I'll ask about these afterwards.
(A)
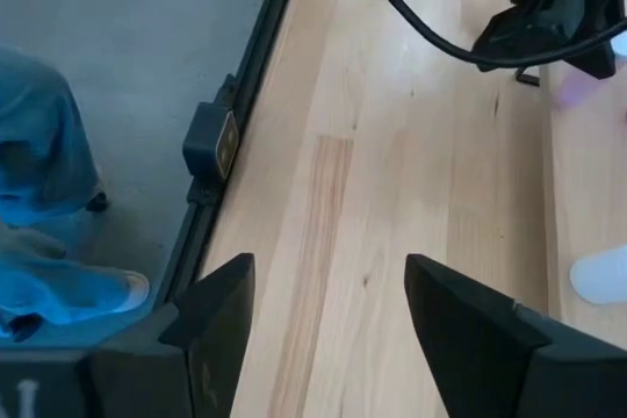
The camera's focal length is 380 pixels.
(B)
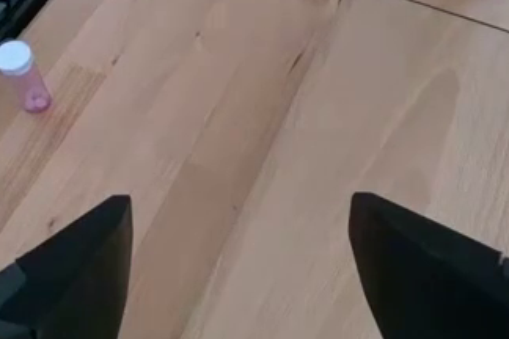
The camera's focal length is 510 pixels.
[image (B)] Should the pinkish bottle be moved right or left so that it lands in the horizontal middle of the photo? Right.
